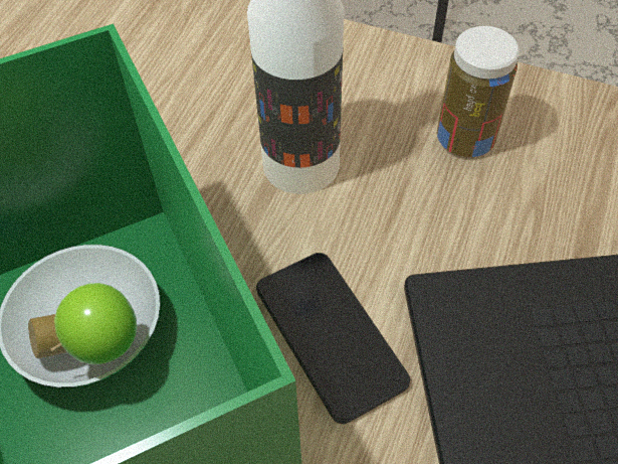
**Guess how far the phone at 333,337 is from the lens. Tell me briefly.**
Estimated at 24.3 in.

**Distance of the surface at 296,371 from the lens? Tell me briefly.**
24.0 in.

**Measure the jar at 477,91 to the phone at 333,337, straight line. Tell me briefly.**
Best guess: 10.0 in.

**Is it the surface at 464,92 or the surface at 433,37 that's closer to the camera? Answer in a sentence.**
The surface at 464,92 is in front.

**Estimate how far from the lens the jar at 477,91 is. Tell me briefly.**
Looks like 25.8 in.

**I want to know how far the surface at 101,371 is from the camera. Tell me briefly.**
Close to 23.2 in.

